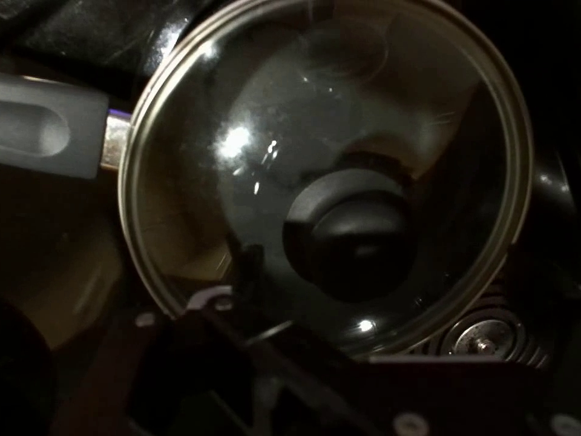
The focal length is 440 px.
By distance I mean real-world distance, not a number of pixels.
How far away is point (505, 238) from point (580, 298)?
0.103 m

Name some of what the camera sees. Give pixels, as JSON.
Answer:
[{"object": "lid", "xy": [187, 181]}]

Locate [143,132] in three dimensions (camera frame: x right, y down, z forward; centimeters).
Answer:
(-6.1, -3.6, 18.6)

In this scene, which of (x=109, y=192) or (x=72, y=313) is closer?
(x=109, y=192)

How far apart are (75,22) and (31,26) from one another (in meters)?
0.023

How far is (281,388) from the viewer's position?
9.2 centimetres

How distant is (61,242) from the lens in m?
0.301

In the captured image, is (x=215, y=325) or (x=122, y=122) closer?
(x=215, y=325)

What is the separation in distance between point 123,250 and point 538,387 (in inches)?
10.98

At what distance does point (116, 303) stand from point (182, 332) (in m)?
0.240

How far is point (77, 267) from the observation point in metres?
0.310

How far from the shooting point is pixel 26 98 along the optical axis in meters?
0.173

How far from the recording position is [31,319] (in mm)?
321

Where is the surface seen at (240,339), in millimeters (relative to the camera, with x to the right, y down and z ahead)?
(-11, 27, 100)

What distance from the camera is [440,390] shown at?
0.087 meters

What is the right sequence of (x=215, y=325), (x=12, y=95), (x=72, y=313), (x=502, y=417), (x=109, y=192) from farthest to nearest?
1. (x=72, y=313)
2. (x=109, y=192)
3. (x=12, y=95)
4. (x=215, y=325)
5. (x=502, y=417)

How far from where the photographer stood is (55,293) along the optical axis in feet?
1.037

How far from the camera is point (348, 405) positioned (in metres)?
0.073
